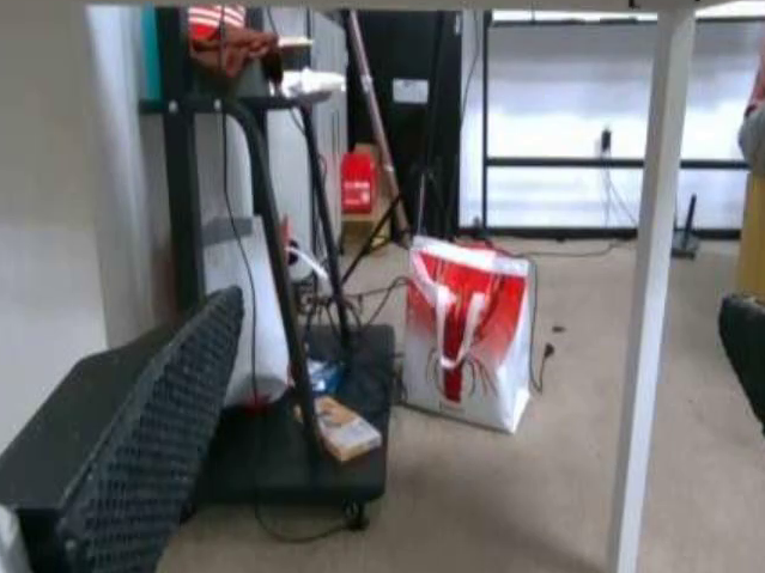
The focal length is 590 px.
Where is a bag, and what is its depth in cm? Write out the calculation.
Position in the image: (469, 294)
Opposite edges: (406, 331), (529, 338)
Size in pixels = √((529 − 406)² + (338 − 331)²) = 123 px
Physical size ≈ 29.4 cm
Distance = focal length × physical size ÷ size in pixels = 590 × 29.4 ÷ 123 = 141.0 cm
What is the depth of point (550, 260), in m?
2.734
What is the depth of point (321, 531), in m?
1.061
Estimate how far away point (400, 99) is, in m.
2.813
